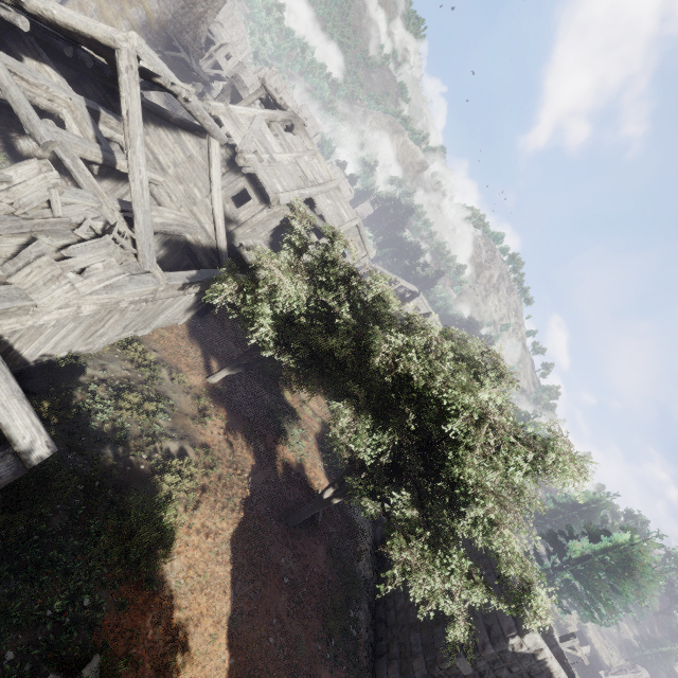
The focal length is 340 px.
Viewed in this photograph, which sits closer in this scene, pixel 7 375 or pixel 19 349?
pixel 7 375

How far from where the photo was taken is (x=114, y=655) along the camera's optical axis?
580cm

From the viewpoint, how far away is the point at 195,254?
1352 centimetres

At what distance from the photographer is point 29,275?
5707 millimetres

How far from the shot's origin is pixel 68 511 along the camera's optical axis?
22.2 ft

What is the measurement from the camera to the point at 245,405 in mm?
13672

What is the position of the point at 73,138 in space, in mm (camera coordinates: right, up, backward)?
(-7327, 5543, -9359)

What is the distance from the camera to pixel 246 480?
10.8 m

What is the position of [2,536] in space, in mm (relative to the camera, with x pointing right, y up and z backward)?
(-5775, -3392, -5820)

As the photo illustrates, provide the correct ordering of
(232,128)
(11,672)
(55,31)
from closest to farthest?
(11,672) < (55,31) < (232,128)

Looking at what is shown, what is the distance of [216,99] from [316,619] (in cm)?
5261

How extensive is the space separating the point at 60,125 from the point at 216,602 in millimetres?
17339

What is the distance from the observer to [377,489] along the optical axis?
8.87m

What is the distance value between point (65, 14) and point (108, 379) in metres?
8.93

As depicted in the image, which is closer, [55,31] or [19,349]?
[19,349]

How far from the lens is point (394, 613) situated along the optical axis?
470 inches

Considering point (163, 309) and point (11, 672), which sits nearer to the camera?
point (11, 672)

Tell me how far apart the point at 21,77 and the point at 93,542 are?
38.6 ft

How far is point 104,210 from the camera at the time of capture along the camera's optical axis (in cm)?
909

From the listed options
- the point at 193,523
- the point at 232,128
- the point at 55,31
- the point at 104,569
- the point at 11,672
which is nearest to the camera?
the point at 11,672

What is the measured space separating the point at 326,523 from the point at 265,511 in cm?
311

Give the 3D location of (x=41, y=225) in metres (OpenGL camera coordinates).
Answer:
(-5.83, 2.23, -6.65)

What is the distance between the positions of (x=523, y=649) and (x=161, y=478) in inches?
435
